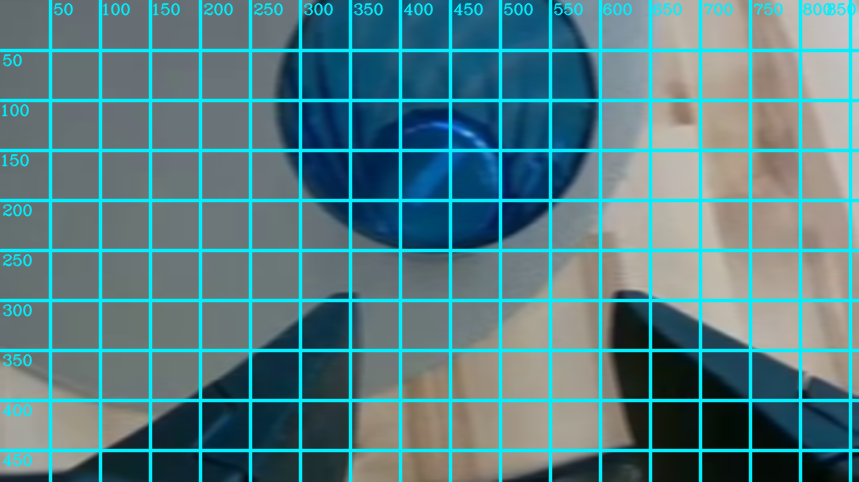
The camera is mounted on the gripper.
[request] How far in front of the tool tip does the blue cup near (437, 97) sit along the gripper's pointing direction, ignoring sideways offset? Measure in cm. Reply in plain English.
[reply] Looks like 19.5 centimetres.
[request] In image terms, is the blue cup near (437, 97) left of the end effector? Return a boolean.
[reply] true
